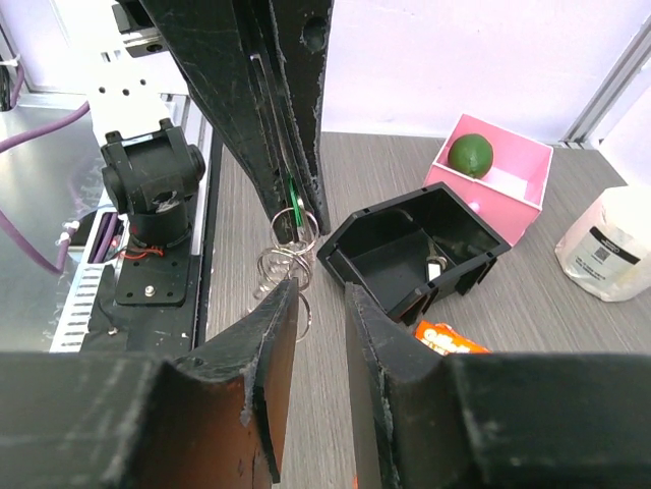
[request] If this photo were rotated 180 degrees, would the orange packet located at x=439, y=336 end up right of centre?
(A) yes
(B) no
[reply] (B) no
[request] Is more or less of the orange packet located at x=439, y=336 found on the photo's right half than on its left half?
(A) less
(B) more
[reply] (B) more
